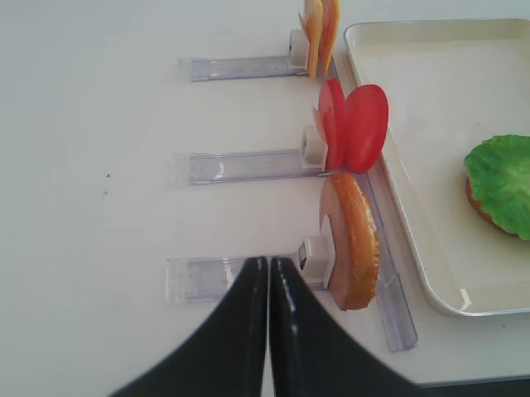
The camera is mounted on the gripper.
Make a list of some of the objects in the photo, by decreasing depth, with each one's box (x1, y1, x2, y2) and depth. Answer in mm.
white tray: [344, 19, 530, 316]; 466 mm
green lettuce: [465, 135, 530, 240]; 373 mm
brown burger patty: [466, 177, 516, 236]; 358 mm
red tomato slice: [344, 84, 388, 174]; 341 mm
red tomato slice: [318, 79, 345, 170]; 341 mm
brown burger patty: [320, 174, 379, 310]; 251 mm

